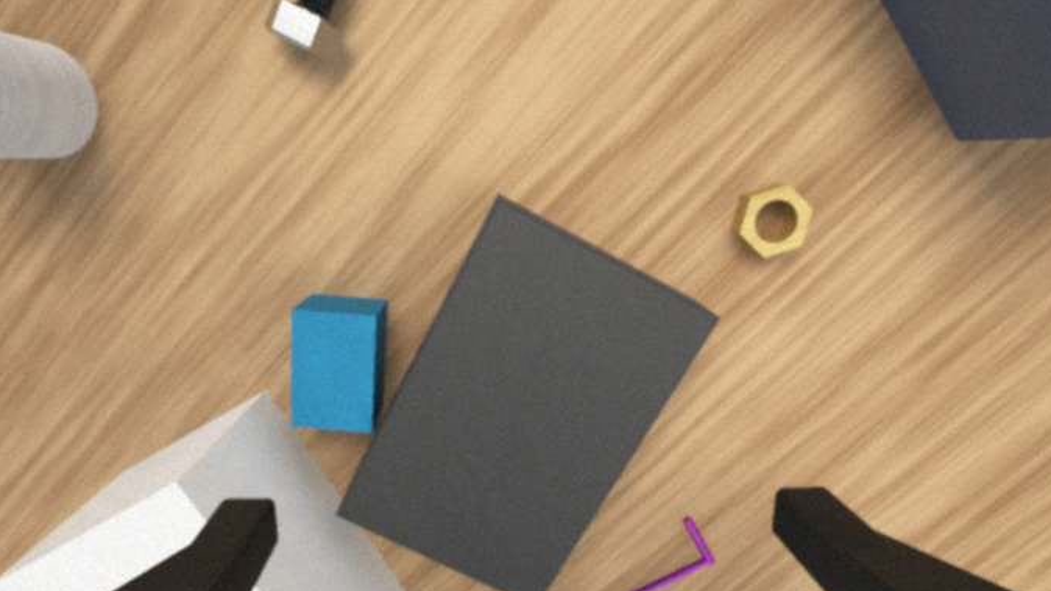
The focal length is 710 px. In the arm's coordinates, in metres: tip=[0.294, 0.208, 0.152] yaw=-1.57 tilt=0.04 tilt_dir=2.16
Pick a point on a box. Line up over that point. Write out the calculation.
Box: at (523, 403)
Going straight down, the gripper lands at: (513, 379)
Error right in the picture ≈ 0.002 m
Error up in the picture ≈ -0.007 m
Picture right, in the arm's axes = (cos(yaw), sin(yaw)) = (cos(-1.57), sin(-1.57)) = (0.001, -1.000)
Picture up, in the arm's axes = (-sin(yaw), cos(yaw)) = (1.000, 0.001)
Move = error right * picture right + error up * picture up = 0.002 * (0.001, -1.000) + (-0.007) * (1.000, 0.001) = (-0.007, -0.002) m
Goal = tip + move = (0.294, 0.208) + (-0.007, -0.002) = (0.287, 0.206) m
Distance to move = sqrt((-0.007)^2 + (-0.002)^2) = 0.007 m
Already lined up (within 0.02 m)? 0.007 < 0.02, so yes
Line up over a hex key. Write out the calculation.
Hex key: at (661, 580)
Going straight down, the gripper lands at: (513, 379)
Error right in the picture ≈ 0.055 m
Error up in the picture ≈ -0.085 m
Picture right, in the arm's axes = (cos(yaw), sin(yaw)) = (cos(-1.57), sin(-1.57)) = (0.001, -1.000)
Picture up, in the arm's axes = (-sin(yaw), cos(yaw)) = (1.000, 0.001)
Move = error right * picture right + error up * picture up = 0.055 * (0.001, -1.000) + (-0.085) * (1.000, 0.001) = (-0.085, -0.055) m
Goal = tip + move = (0.294, 0.208) + (-0.085, -0.055) = (0.209, 0.153) m
Distance to move = sqrt((-0.085)^2 + (-0.055)^2) = 0.101 m
Already lined up (within 0.02 m)? 0.101 >= 0.02, so no
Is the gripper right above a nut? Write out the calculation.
Nut: at (789, 228)
Going straight down, the gripper lands at: (513, 379)
Error right in the picture ≈ 0.085 m
Error up in the picture ≈ 0.041 m
Picture right, in the arm's axes = (cos(yaw), sin(yaw)) = (cos(-1.57), sin(-1.57)) = (0.001, -1.000)
Picture up, in the arm's axes = (-sin(yaw), cos(yaw)) = (1.000, 0.001)
Move = error right * picture right + error up * picture up = 0.085 * (0.001, -1.000) + 0.041 * (1.000, 0.001) = (0.041, -0.085) m
Goal = tip + move = (0.294, 0.208) + (0.041, -0.085) = (0.335, 0.123) m
Distance to move = sqrt(0.041^2 + (-0.085)^2) = 0.094 m
Lined up (within 0.02 m)? 0.094 >= 0.02, so no
